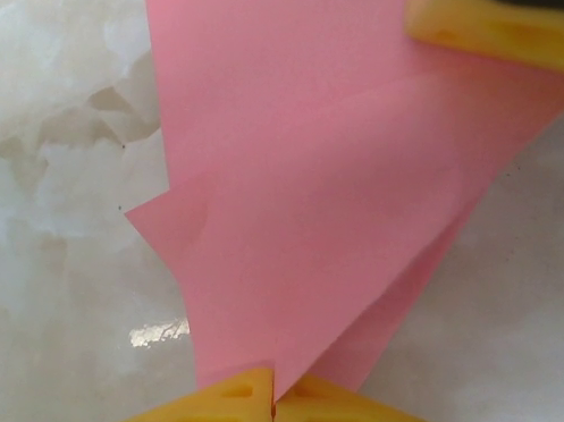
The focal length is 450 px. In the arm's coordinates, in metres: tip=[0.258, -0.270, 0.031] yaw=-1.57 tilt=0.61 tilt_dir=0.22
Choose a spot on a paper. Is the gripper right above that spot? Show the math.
Paper: pixel (336, 146)
Going straight down, the gripper lands at: (288, 370)
Offset right in the image ≈ 0.013 m
Offset up in the image ≈ 0.055 m
Image right, in the arm's axes = (cos(yaw), sin(yaw)) = (cos(-1.57), sin(-1.57)) = (0.001, -1.000)
Image up, in the arm's axes = (-sin(yaw), cos(yaw)) = (1.000, 0.001)
Move = offset right * image right + offset up * image up = 0.013 * (0.001, -1.000) + 0.055 * (1.000, 0.001) = (0.055, -0.013) m
New position = tip + move = (0.258, -0.270) + (0.055, -0.013) = (0.313, -0.283) m
Length of the move = sqrt(0.055^2 + (-0.013)^2) = 0.057 m
Lined up (within 0.02 m)? 0.057 >= 0.02, so no
